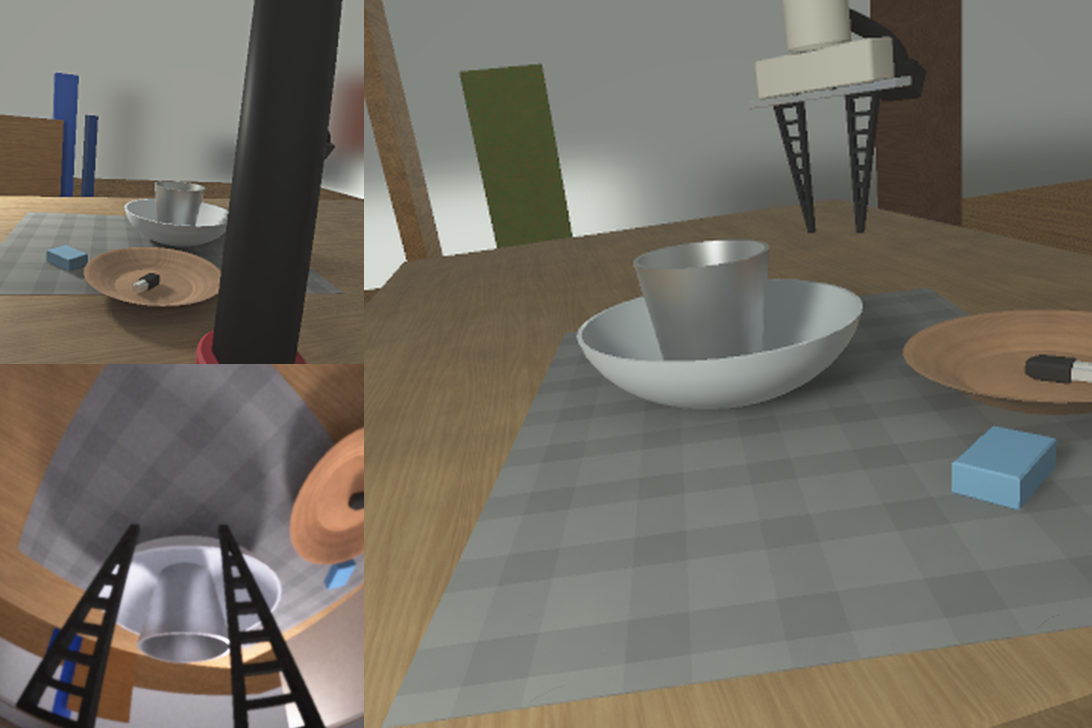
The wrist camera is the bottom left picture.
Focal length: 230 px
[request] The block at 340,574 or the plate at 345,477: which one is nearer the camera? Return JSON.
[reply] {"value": "plate"}
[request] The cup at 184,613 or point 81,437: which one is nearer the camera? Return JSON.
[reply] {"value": "point 81,437"}
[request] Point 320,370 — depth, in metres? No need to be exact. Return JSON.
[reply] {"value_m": 0.12}
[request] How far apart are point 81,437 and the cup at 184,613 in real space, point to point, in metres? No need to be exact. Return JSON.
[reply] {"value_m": 0.17}
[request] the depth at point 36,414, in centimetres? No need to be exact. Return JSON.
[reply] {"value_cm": 15}
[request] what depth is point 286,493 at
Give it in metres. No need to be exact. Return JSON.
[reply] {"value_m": 0.20}
